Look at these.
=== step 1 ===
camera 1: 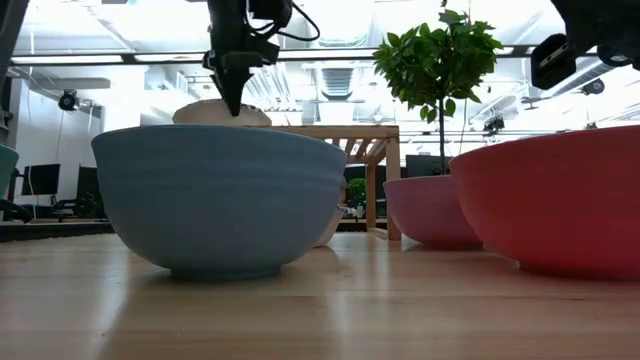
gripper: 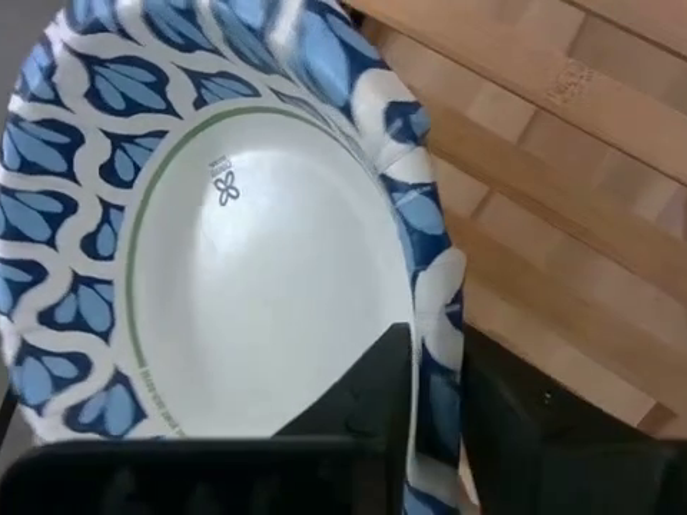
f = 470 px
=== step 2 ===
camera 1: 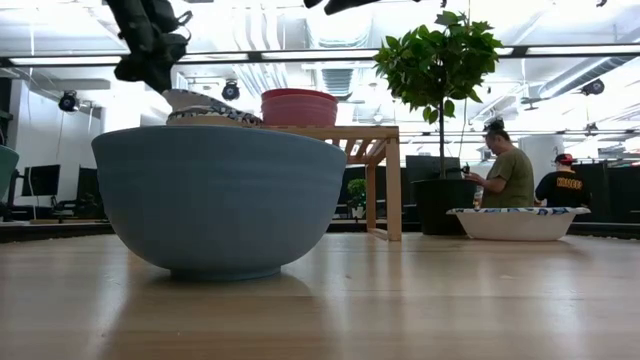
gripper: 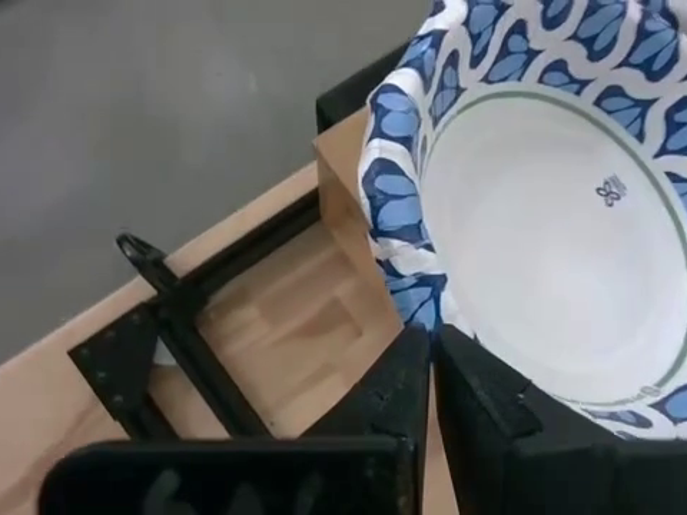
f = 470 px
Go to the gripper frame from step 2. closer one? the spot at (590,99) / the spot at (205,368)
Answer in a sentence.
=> It's the spot at (590,99).
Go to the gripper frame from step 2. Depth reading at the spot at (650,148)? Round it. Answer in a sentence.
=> It's about 19 cm away.
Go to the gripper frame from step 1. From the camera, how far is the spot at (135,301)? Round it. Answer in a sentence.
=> The camera is 18 cm from the spot at (135,301).
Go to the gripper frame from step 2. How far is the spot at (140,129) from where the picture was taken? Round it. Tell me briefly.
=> 123 cm or so.
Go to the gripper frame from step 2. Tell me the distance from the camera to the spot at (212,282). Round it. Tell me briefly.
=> Approximately 37 cm.
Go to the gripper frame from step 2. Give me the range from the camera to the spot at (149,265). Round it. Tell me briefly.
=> 36 cm, roughly.
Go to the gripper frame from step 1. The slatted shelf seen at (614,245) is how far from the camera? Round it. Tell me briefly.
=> Around 12 cm.
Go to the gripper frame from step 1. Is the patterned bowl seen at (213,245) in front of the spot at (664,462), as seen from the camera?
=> No.
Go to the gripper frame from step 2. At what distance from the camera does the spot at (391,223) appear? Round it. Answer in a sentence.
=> The depth is 12 cm.
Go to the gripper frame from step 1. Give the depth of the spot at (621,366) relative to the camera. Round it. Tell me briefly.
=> 13 cm.
